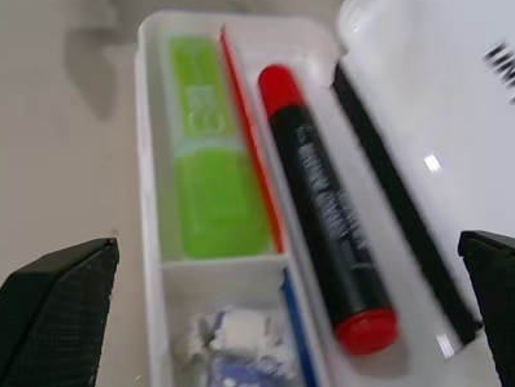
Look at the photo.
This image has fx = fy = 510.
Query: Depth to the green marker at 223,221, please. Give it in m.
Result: about 0.162 m
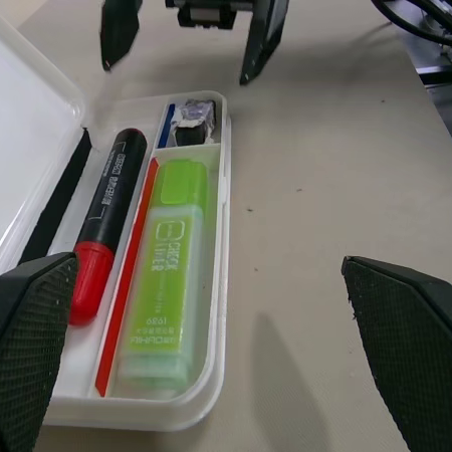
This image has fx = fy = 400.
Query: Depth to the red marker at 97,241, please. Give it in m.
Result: about 0.164 m
